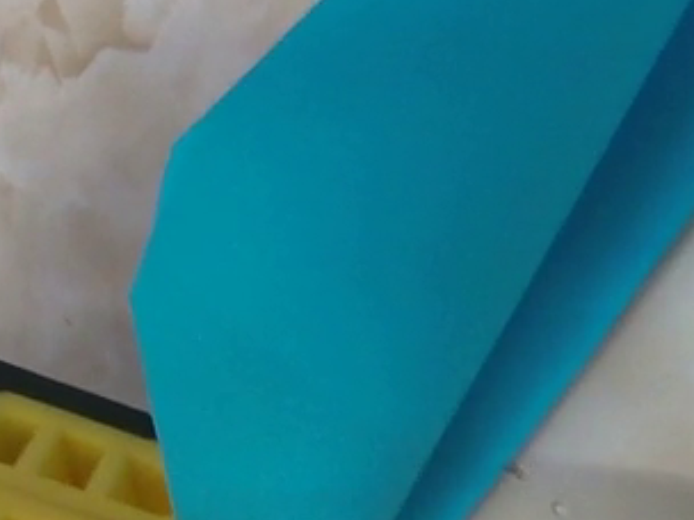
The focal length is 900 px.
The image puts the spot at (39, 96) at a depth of 21.3 centimeters.
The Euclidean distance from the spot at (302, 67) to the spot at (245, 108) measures 0.7 centimeters.
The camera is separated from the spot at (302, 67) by 8.7 centimeters.
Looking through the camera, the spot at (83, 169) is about 20.2 centimeters away.
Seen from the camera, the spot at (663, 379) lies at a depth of 11.3 centimeters.
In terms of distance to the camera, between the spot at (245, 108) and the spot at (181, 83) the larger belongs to the spot at (181, 83).
